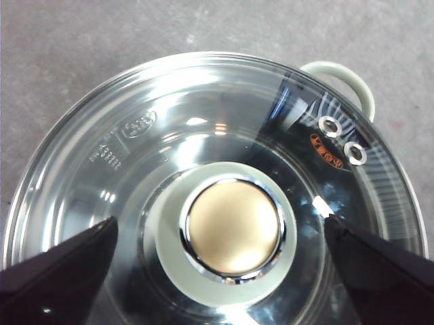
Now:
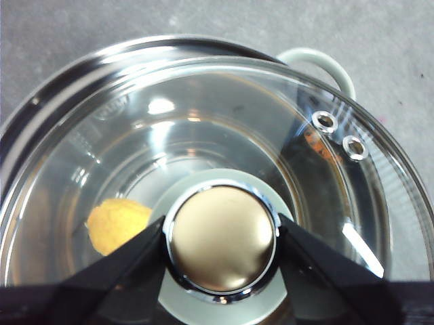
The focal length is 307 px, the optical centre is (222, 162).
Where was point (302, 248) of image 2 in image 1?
on the gripper
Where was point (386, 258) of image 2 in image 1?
hidden
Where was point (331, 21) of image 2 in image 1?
[343, 31]
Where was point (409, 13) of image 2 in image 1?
[420, 19]
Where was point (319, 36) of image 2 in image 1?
[332, 46]
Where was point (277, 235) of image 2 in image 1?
moved
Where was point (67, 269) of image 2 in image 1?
hidden
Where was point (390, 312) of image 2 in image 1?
on the gripper
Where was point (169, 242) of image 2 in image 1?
moved
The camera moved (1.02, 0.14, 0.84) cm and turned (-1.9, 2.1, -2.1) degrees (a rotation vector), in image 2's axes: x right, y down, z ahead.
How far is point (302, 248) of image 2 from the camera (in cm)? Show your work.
Same point in image 1: it moves with the camera, so can't triangulate
Depth by eye: about 9.7 cm
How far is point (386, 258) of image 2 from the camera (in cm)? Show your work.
Same point in image 1: hidden, so can't triangulate
Depth by eye: about 18.8 cm
